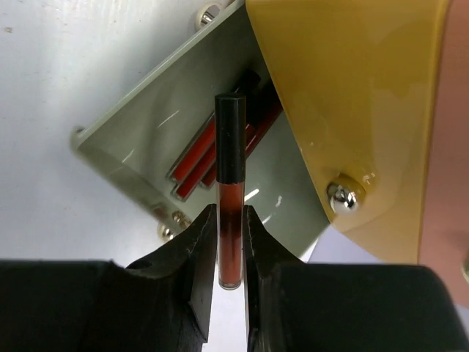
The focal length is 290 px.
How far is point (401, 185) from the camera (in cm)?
13.1
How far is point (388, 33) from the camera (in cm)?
8.4
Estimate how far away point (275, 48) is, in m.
0.13
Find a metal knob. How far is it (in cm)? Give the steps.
Location: (346, 194)
Endpoints: (331, 182), (357, 209)
Span in the image = sqrt((357 - 331)^2 + (209 - 182)^2) = 37 px
Physical span ≈ 2.1 cm
Depth = focal length * physical span / span in the image = 290 * 2.1 / 37 = 16.5 cm
